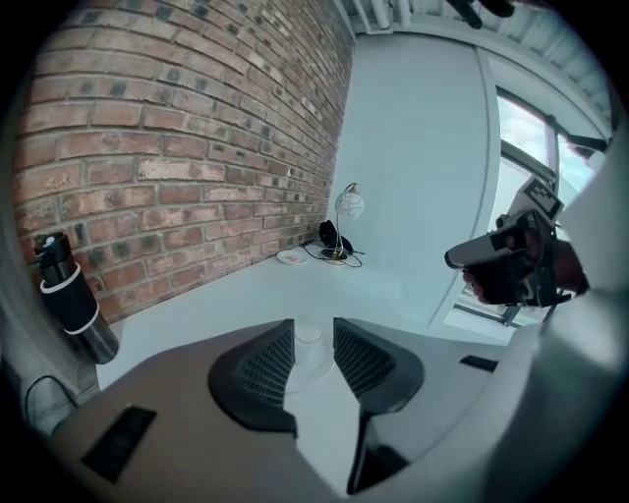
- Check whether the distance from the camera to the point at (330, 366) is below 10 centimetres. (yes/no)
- no
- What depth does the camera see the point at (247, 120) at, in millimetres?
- around 354 millimetres
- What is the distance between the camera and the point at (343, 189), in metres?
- around 1.039 metres
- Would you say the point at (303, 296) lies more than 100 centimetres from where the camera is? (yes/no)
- no
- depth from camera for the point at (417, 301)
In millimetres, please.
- around 979 millimetres
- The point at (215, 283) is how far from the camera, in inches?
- around 17.2 inches
